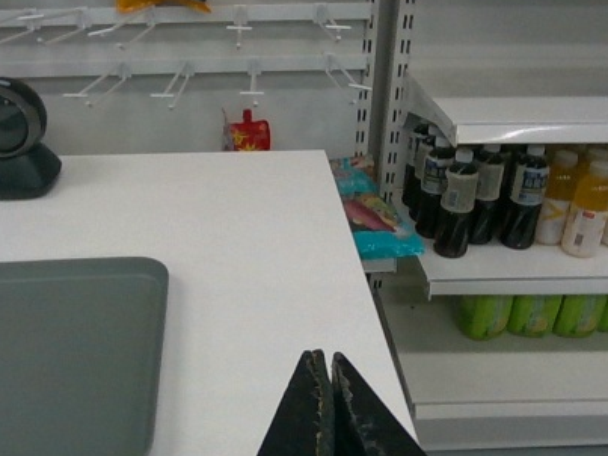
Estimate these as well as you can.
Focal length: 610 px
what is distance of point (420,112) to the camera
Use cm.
about 117.2 centimetres

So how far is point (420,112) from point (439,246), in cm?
about 26.0 centimetres

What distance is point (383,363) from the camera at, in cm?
about 47.3 centimetres

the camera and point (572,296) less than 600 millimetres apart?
nope

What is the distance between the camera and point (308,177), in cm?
about 76.7 centimetres

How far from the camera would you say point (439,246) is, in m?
about 1.181 metres

